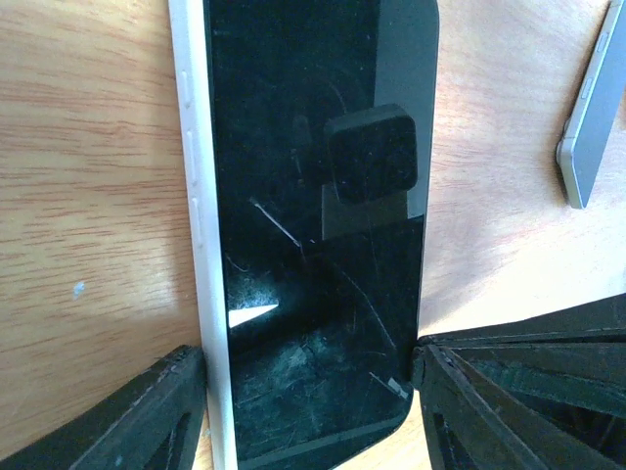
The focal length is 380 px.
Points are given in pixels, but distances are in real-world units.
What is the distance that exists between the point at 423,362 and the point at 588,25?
26.4 centimetres

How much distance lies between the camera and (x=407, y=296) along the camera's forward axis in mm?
130

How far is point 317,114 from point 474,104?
10.7cm

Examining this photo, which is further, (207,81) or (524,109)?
(524,109)

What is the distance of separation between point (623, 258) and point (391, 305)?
0.492m

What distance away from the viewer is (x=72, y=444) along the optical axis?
2.16 inches

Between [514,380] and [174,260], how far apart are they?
3.92 inches

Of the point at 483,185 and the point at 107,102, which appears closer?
the point at 107,102

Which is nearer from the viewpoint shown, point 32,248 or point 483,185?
point 32,248

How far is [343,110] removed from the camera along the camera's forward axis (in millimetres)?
100

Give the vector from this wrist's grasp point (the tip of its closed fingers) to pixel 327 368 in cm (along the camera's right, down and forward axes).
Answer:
(0.5, 0.7, 1.9)

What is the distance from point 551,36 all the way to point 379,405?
221mm

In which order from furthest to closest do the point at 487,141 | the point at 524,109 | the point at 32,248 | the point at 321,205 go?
1. the point at 524,109
2. the point at 487,141
3. the point at 321,205
4. the point at 32,248

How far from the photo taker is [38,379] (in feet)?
0.246

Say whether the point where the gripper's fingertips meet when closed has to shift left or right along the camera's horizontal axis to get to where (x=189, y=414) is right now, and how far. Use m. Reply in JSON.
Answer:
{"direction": "left", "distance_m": 0.030}

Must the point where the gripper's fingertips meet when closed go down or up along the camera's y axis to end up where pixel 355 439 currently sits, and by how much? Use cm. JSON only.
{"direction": "down", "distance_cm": 3.7}

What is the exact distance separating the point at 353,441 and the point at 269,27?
4.98 inches

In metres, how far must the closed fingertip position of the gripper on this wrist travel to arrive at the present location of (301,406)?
0.023

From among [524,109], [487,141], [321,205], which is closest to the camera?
[321,205]

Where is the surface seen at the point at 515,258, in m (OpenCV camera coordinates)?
(0.125, 0.016, 0.231)

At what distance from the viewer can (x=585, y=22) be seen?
9.71 inches

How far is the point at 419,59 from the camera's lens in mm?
113

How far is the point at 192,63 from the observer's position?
7.6cm

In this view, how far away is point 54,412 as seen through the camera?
0.078 meters

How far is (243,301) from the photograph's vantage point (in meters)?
0.092

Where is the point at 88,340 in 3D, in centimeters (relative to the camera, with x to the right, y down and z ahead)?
(-4.7, 2.3, 8.0)

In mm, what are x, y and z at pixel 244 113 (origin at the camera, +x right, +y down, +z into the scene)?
(-14, -26, 84)
